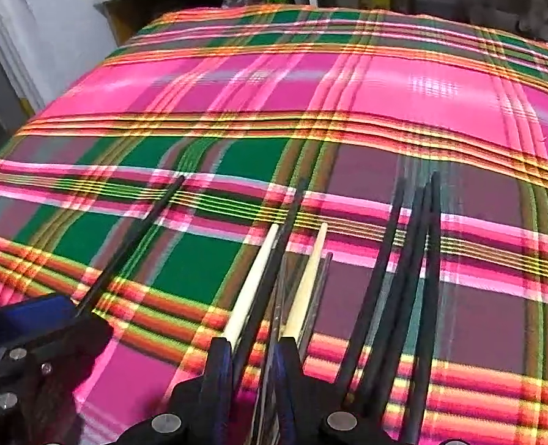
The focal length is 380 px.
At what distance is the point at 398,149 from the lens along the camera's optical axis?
0.674ft

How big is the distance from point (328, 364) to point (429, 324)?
4.4cm

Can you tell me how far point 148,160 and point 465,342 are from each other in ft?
0.690

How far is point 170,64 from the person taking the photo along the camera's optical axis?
1.171ft

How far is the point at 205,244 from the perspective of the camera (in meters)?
0.184

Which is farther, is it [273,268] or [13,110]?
[13,110]

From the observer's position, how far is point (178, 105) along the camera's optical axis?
284mm

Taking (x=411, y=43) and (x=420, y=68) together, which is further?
(x=411, y=43)

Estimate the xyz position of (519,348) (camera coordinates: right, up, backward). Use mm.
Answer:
(100, -48, -123)

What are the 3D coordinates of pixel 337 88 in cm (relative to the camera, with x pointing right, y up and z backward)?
(4.6, 9.6, -25.7)

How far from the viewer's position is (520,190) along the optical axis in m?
0.175

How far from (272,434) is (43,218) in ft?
0.665

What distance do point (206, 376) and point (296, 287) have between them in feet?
0.239

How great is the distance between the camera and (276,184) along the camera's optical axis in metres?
0.202

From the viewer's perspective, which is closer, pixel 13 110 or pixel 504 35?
pixel 504 35

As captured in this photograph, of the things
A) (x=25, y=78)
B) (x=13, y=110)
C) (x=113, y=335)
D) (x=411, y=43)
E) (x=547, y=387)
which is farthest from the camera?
(x=13, y=110)

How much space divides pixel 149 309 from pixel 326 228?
9.1 centimetres

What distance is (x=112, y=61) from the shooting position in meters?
0.412

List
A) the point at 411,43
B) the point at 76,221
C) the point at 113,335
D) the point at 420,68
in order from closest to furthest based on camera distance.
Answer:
the point at 113,335 → the point at 76,221 → the point at 420,68 → the point at 411,43

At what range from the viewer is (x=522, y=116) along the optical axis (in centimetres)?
22.0

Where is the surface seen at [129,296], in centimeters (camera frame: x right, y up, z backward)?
(-6.9, -3.5, -16.9)

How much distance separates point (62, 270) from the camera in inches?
7.31

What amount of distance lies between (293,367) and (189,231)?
0.110m
